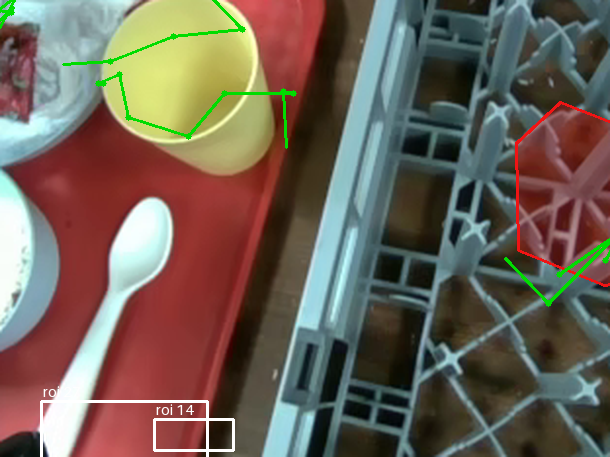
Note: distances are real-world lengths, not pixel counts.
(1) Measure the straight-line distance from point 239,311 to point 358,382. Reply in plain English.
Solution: Best guess: 74 millimetres.
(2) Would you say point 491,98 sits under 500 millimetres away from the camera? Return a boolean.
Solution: True
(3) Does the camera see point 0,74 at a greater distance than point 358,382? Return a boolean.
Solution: True
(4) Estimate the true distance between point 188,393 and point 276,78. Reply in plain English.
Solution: Roughly 186 millimetres in a straight line.
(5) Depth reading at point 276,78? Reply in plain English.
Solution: Depth: 379 millimetres.
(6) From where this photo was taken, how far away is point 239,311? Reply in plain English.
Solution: Approximately 345 millimetres.
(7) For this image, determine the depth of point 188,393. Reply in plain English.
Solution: Its depth is about 344 millimetres.
